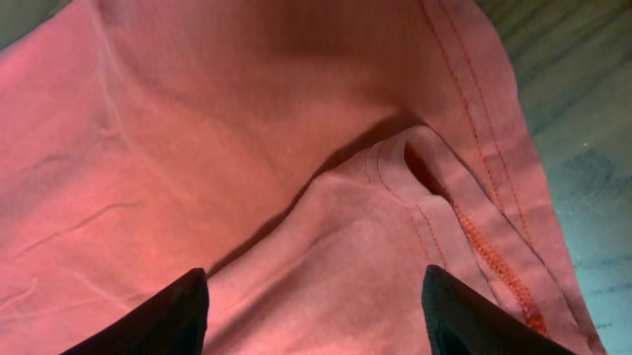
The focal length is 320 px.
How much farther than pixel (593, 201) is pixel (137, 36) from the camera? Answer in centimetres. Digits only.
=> 3
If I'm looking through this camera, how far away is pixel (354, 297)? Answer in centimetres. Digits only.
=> 17
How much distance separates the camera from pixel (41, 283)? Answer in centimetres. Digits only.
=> 25
